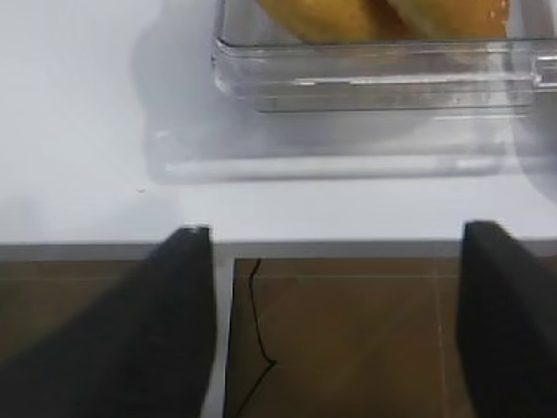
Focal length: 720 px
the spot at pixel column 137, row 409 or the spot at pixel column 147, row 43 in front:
The spot at pixel column 137, row 409
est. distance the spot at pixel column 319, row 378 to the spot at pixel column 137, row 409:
1.009m
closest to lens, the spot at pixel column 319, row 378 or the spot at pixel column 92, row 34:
The spot at pixel column 92, row 34
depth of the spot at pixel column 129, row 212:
0.287m
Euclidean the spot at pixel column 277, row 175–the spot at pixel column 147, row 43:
0.093m
